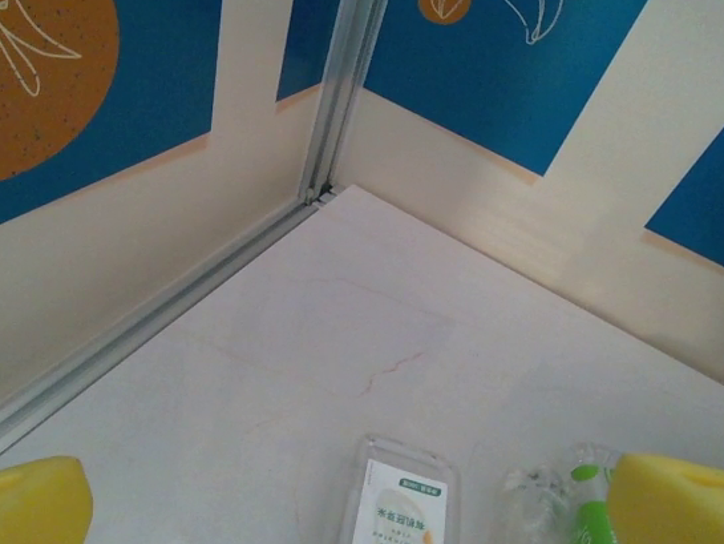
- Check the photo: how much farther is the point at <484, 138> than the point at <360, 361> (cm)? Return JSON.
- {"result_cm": 12.9}
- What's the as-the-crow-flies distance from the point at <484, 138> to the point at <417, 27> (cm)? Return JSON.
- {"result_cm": 14.8}
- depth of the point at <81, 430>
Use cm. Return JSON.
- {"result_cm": 37.5}
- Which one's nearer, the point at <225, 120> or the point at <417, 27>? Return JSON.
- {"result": "point at <225, 120>"}
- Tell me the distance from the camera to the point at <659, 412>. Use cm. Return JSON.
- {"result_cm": 56.7}
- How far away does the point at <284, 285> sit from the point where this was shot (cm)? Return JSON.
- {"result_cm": 55.1}
